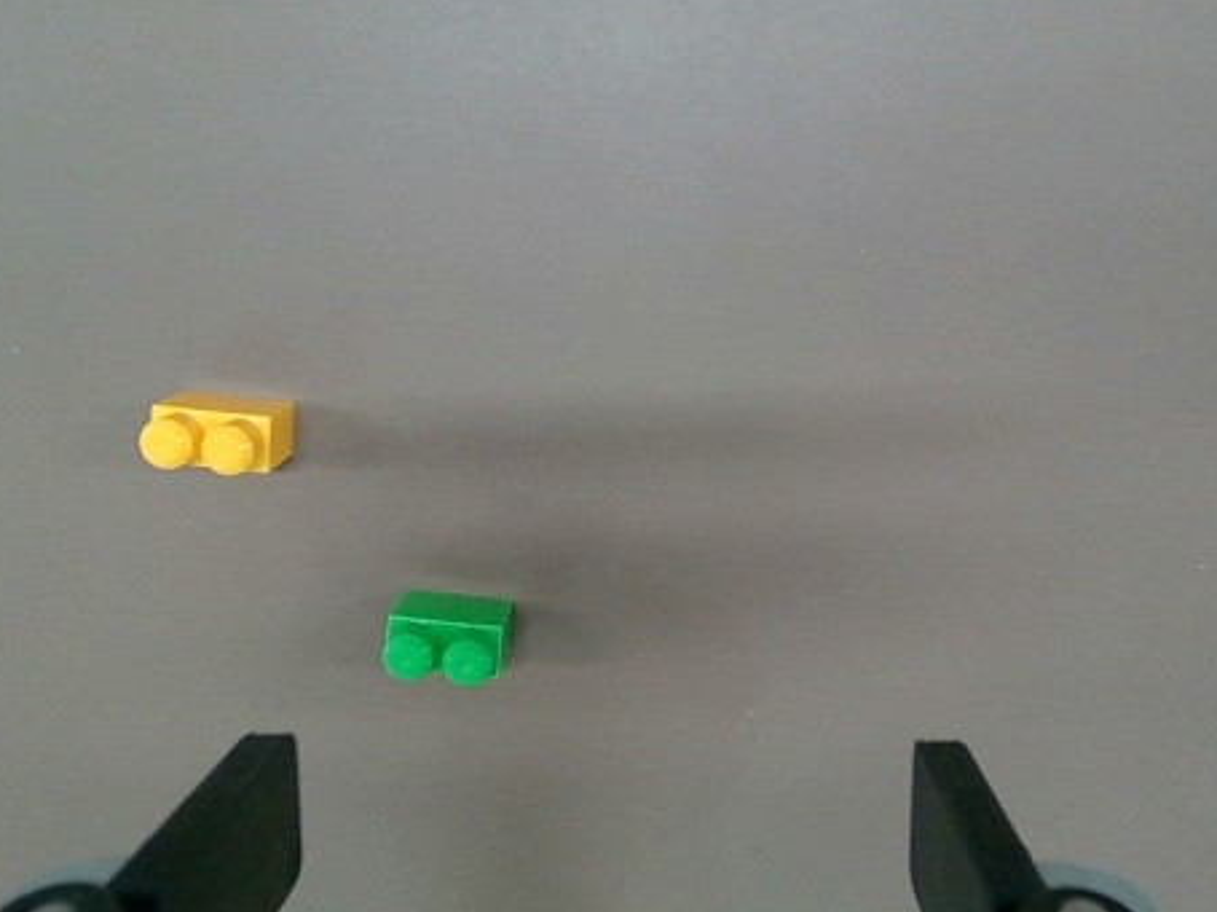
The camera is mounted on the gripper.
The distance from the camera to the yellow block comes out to fifty-three centimetres.
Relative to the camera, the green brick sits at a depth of fifty-six centimetres.
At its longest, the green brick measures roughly six centimetres.
